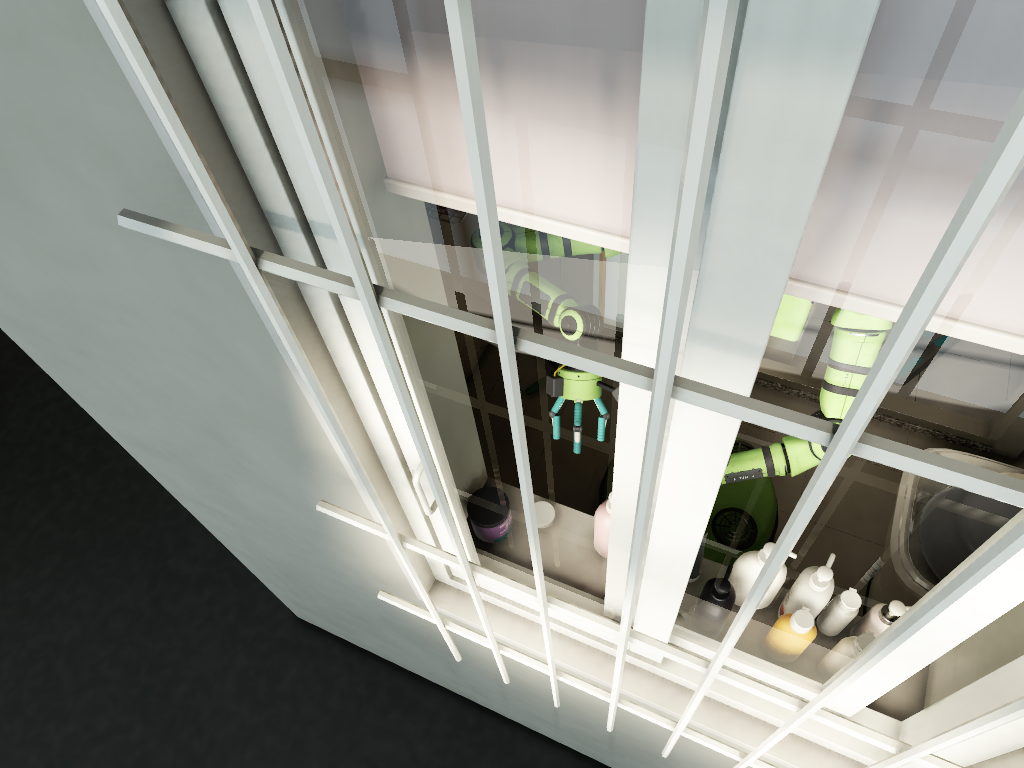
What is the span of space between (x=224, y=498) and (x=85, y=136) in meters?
1.004

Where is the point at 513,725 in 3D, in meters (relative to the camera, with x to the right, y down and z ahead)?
(0.005, 1.032, 2.207)

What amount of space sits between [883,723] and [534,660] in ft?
1.956

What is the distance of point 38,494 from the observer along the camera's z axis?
2.812 meters

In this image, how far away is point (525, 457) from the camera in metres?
0.593

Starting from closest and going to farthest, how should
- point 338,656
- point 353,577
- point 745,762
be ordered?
point 745,762 → point 353,577 → point 338,656

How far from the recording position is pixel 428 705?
2.259 m

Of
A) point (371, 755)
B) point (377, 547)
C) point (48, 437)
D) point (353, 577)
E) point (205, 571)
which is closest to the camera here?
point (377, 547)

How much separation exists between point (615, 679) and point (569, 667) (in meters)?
0.365

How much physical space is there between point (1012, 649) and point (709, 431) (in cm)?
70.2

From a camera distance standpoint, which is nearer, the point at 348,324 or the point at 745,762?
the point at 348,324

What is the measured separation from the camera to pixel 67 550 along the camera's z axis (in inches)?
104.92

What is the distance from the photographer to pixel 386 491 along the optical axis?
1.131 metres

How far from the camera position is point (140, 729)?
2.288 meters

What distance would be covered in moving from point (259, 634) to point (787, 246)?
239.3 centimetres

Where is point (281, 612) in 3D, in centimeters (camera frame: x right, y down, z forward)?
(-77.8, 77.2, 246.7)

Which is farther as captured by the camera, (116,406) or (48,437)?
(48,437)

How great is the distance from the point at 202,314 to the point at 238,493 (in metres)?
0.687

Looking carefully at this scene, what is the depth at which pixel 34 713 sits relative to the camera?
7.683 feet

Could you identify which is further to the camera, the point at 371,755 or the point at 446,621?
the point at 371,755

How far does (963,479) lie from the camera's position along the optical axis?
39.8 cm

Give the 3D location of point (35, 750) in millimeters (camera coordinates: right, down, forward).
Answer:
(-1485, 1143, 2277)

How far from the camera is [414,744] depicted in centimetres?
219.9
